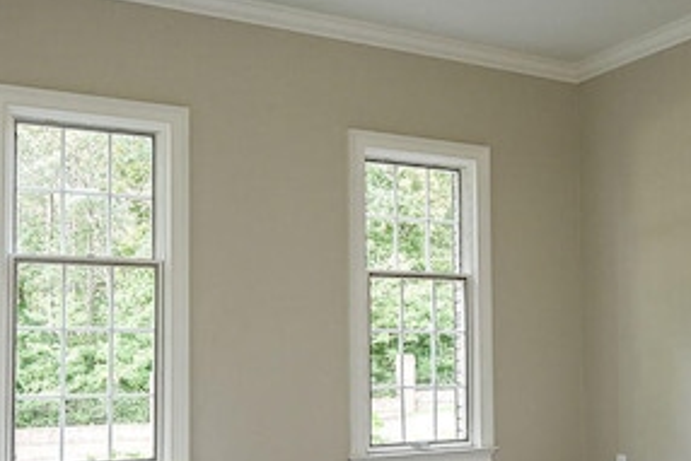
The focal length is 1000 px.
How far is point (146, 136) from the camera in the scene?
522 cm

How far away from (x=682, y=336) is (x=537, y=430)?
1.10 meters

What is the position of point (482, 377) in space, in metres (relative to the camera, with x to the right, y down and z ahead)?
(0.80, 0.87, 5.83)

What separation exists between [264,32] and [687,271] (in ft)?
8.62

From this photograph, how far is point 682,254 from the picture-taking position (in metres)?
5.42

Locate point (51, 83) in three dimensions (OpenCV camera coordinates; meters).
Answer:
(-1.36, -0.68, 4.98)

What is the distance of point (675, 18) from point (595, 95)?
878mm

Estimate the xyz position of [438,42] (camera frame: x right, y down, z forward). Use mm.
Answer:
(548, -1087, 5887)

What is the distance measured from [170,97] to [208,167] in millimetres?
390

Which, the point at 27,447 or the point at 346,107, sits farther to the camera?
the point at 346,107

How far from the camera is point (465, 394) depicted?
590 cm

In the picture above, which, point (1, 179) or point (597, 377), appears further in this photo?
point (597, 377)

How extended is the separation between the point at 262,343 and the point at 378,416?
85cm

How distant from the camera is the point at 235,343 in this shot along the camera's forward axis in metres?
5.21

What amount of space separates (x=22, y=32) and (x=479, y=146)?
254cm

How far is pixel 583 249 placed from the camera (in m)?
6.21

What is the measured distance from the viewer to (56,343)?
16.1 ft

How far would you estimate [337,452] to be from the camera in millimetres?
5365

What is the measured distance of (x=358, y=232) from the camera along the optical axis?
18.3 ft

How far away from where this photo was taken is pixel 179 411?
501 centimetres

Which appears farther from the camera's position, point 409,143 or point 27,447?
point 409,143
